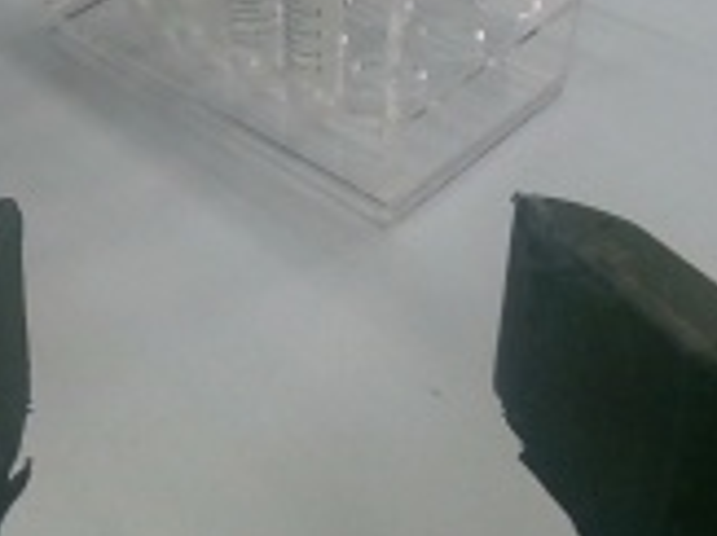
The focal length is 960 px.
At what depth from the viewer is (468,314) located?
0.777 feet

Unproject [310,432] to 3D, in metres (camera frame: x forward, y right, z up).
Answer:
(0.211, -0.011, -0.036)

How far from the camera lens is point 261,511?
0.196 meters

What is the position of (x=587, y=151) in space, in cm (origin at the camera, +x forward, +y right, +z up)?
(28.0, 6.2, 3.2)

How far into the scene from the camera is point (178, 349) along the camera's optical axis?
0.741ft

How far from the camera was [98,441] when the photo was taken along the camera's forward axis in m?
0.206

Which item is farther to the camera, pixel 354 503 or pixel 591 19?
pixel 591 19

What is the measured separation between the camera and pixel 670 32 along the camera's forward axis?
322 millimetres

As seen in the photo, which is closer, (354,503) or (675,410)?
(675,410)

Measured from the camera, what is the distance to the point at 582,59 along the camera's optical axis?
12.30 inches

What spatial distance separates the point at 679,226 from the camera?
0.260 m

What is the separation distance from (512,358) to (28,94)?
23.6cm

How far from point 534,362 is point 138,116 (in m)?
0.214

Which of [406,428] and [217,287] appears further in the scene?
[217,287]

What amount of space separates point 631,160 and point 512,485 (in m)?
0.113

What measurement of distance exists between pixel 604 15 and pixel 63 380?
21.4cm

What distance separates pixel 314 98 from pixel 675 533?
0.194m

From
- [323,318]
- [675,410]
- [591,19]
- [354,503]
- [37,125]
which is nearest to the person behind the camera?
[675,410]

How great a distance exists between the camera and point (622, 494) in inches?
3.46

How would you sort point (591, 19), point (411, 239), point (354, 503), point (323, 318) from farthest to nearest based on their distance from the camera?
point (591, 19), point (411, 239), point (323, 318), point (354, 503)

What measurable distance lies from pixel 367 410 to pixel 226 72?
11.9cm

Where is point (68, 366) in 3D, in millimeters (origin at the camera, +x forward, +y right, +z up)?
(221, -69, -24)

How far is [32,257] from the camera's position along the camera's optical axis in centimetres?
24.6
